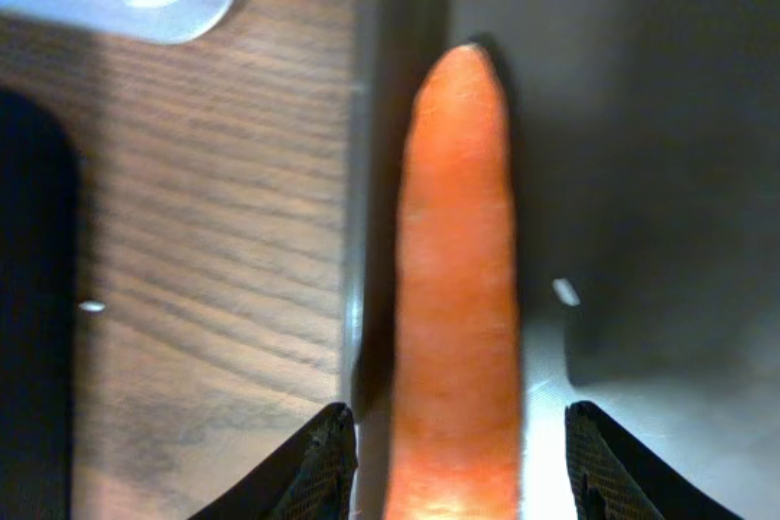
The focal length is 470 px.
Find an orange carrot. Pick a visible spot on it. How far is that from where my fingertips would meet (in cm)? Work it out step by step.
Where the fingertips would meet: at (455, 427), depth ≈ 9.5 cm
Orange carrot: at (455, 260), depth ≈ 8.6 cm
Ahead = object depth − fingertip depth = 8.6 − 9.5 = -0.9 cm
Right of the fingertips ≈ 0.0 cm
Down from the fingertips ≈ -3.4 cm
Straight-line distance = √(ahead² + right² + down²) = √((-0.9)² + 0.0² + (-3.4)²) = 3.5 cm
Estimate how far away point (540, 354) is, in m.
0.107
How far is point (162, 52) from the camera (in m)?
0.107
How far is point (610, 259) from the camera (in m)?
0.099
